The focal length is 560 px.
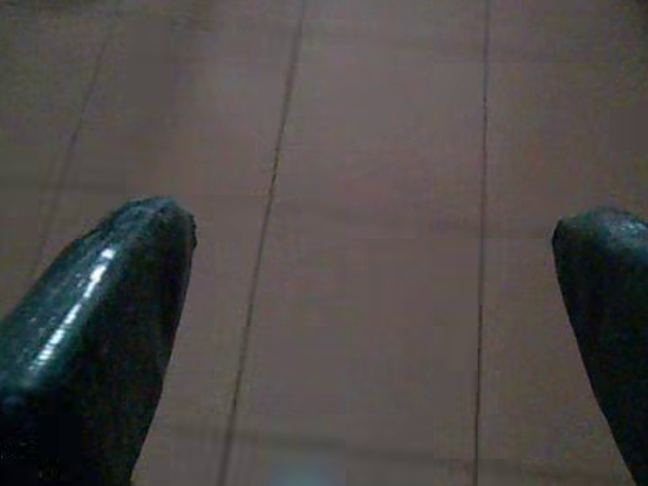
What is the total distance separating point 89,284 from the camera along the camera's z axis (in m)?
0.069

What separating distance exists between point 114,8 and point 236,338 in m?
0.560

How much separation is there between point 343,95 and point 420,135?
0.130 m

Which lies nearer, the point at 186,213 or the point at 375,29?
the point at 186,213

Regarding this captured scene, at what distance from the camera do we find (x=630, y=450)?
78mm

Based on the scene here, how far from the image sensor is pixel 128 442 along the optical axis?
0.076 metres

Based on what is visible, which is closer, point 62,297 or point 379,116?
point 62,297

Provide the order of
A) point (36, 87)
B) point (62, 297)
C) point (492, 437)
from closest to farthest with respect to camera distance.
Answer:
1. point (62, 297)
2. point (492, 437)
3. point (36, 87)

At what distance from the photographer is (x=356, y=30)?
85.4 centimetres

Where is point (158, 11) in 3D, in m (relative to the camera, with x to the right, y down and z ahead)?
(-0.262, -0.366, 0.874)

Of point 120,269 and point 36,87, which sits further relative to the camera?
point 36,87

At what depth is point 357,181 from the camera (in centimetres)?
79.5

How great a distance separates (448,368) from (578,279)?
657 mm

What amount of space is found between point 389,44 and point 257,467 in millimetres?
621

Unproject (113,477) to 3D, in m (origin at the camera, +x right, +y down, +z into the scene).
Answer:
(-0.026, 0.029, 0.073)

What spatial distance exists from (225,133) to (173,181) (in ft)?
0.335

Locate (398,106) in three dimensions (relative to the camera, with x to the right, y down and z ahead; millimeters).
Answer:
(111, -204, 819)

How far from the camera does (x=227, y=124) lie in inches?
32.31

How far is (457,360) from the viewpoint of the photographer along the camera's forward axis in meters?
0.720

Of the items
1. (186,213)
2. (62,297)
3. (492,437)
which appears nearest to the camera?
(62,297)

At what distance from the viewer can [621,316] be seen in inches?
2.98

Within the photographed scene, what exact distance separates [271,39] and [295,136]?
170 millimetres

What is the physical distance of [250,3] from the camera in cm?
87.4
